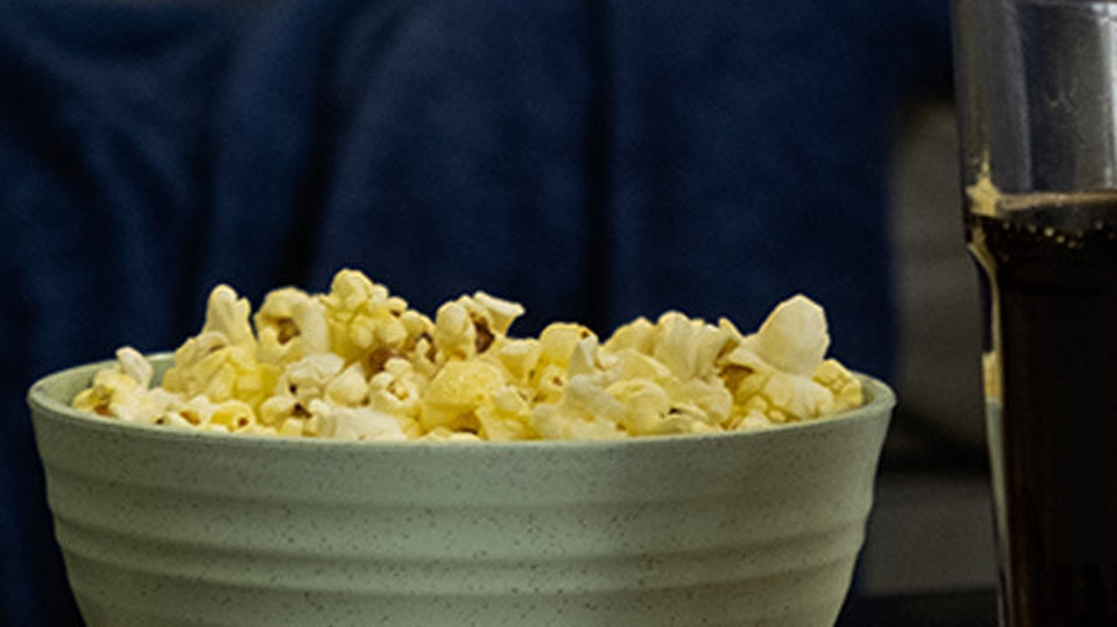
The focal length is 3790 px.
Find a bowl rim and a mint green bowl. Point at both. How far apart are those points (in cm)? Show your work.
Bowl rim: pixel (203, 435), depth ≈ 65.3 cm
Mint green bowl: pixel (460, 606), depth ≈ 65.0 cm
Gap across the image ≈ 5.3 cm
Depth gap = 65.3 − 65.0 = 0.3 cm
Distance = √(gap across the image² + depth gap²) = √(5.3² + 0.3²) = 5.3 cm
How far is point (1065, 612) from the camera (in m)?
0.60
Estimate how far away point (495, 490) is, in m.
0.65
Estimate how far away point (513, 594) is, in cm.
65.0
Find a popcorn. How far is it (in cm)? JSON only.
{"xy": [471, 370], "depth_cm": 66.1}
